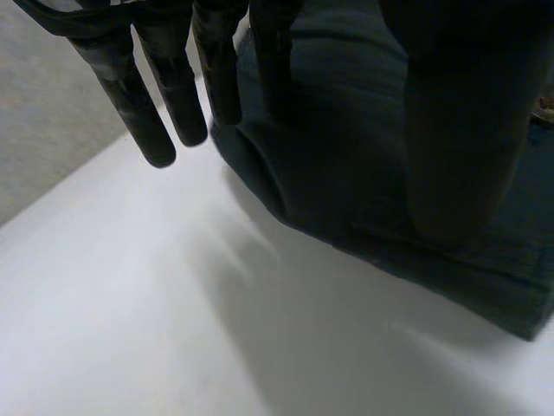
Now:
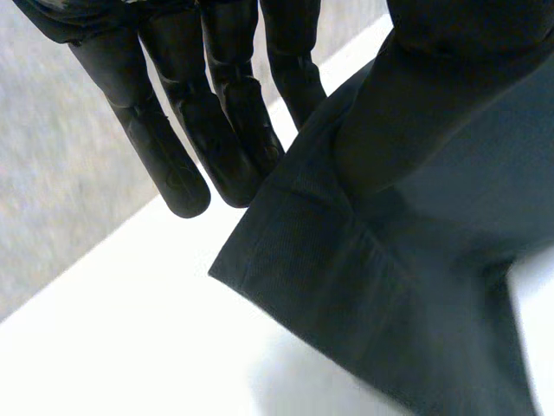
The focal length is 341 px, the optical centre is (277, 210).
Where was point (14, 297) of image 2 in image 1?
[22, 196]
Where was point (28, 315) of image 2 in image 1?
[35, 210]
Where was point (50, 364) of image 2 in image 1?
[48, 240]
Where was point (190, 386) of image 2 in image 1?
[165, 235]
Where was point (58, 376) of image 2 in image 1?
[53, 247]
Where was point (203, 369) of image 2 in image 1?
[179, 222]
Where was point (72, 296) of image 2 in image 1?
[73, 191]
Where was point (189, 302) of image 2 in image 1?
[174, 176]
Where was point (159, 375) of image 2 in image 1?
[139, 232]
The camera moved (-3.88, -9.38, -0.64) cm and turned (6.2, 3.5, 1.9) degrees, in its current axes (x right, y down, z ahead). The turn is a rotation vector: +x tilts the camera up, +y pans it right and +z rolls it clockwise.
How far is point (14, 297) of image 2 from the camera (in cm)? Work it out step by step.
Match in image 1: (22, 196)
Lens distortion: small
Corrected for the turn = (22, 196) rotated by (-6.2, -3.5, -1.9) degrees = (-13, 242)
Disparity in y = 242 - 297 = -55 px
Pixels from centre = 242 - 210 = 32 px
Depth = (focal length · move down - pixels from centre · move ahead) / disparity = (341 · (-9.38) - 32 · (-0.64)) / (-55) = (-3198.58 - (-20.48)) / (-55) = -3178.1 / (-55) = 57.8 cm
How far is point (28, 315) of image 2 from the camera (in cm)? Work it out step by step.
Match in image 1: (35, 210)
Lens distortion: small
Corrected for the turn = (35, 210) rotated by (-6.2, -3.5, -1.9) degrees = (1, 257)
Disparity in y = 257 - 315 = -58 px
Pixels from centre = 257 - 210 = 47 px
Depth = (focal length · move down - pixels from centre · move ahead) / disparity = (341 · (-9.38) - 47 · (-0.64)) / (-58) = (-3198.58 - (-30.08)) / (-58) = -3168.5 / (-58) = 54.6 cm
